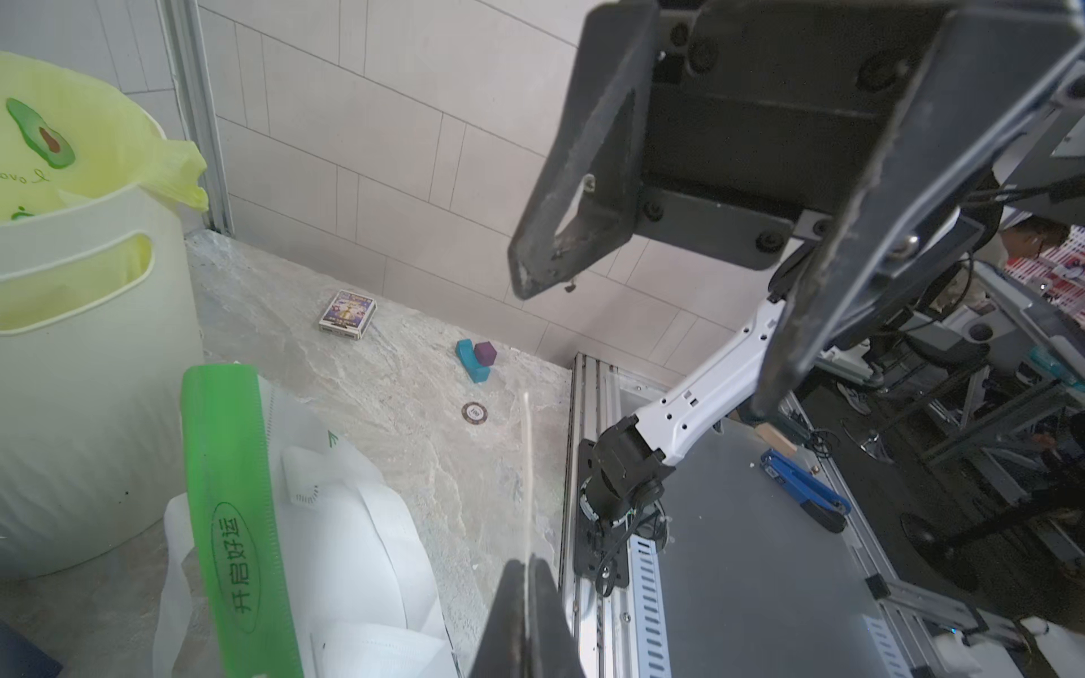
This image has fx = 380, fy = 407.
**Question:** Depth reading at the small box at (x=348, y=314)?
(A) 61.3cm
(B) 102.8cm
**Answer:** A

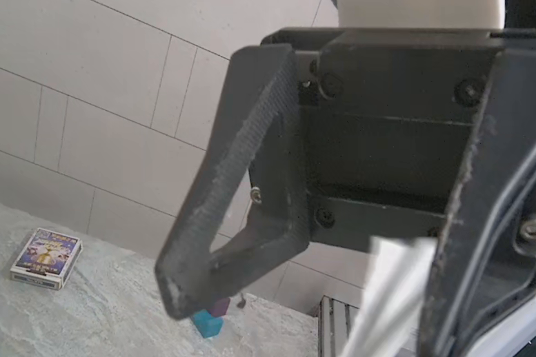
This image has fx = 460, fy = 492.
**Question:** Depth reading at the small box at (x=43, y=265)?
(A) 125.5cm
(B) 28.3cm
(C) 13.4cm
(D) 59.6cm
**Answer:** D

